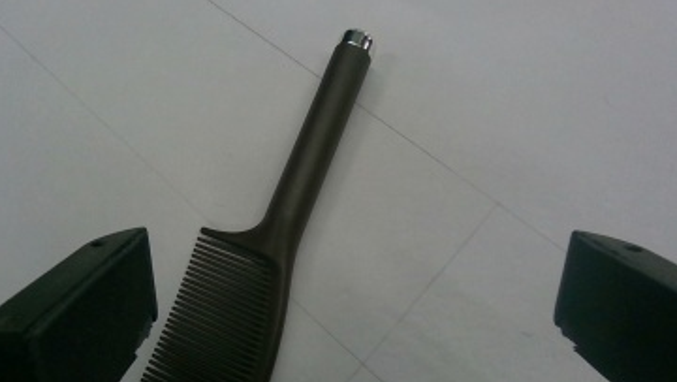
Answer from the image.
width check, the handle at pixel <284, 222> vs 3 cm: is it wider
Reply YES or NO. NO
Figure out the length of the handle at pixel <284, 222>. [cm] roughly 11.1 cm
What distance is the handle at pixel <284, 222> from the camera at? [cm] roughly 17.6 cm
